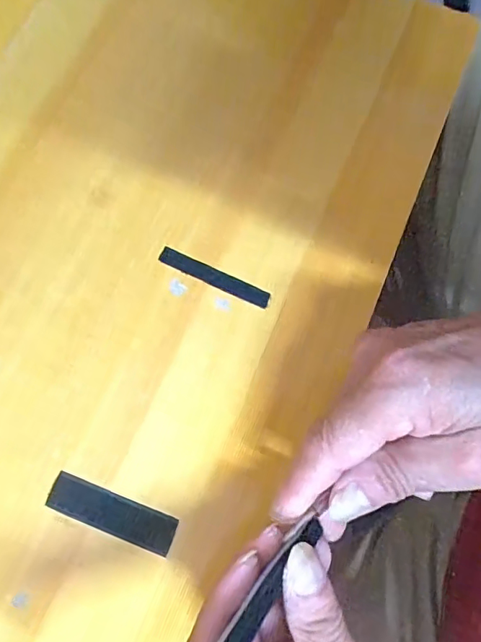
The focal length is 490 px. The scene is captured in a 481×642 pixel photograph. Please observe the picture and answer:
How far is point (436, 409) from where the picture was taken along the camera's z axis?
0.181 m

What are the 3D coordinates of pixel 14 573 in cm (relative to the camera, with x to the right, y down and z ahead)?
(-11.7, 13.0, 25.0)

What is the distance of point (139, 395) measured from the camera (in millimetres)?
278

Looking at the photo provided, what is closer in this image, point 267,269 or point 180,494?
point 180,494

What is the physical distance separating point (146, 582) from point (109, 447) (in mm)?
72

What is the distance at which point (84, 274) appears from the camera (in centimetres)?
29.6

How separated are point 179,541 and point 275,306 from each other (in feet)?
0.460

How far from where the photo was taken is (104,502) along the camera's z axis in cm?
26.0

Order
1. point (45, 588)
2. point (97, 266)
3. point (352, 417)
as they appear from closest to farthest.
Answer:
1. point (352, 417)
2. point (45, 588)
3. point (97, 266)

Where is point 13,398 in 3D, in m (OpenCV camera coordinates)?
(-0.129, 0.044, 0.274)

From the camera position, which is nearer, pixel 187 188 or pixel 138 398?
pixel 138 398

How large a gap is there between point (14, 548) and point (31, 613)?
0.033 metres

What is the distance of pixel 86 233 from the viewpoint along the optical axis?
0.990 ft

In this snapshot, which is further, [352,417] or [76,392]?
[76,392]

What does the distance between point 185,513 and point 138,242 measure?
0.161 metres

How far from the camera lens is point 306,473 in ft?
0.654

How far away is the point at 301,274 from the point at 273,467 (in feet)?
0.378

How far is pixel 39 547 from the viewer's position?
0.253 m

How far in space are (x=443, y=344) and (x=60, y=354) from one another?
206mm

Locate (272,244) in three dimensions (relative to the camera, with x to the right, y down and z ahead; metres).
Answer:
(0.020, -0.048, 0.306)

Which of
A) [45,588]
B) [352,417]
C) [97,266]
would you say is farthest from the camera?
[97,266]

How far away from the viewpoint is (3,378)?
0.277 metres

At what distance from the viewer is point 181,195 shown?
309mm
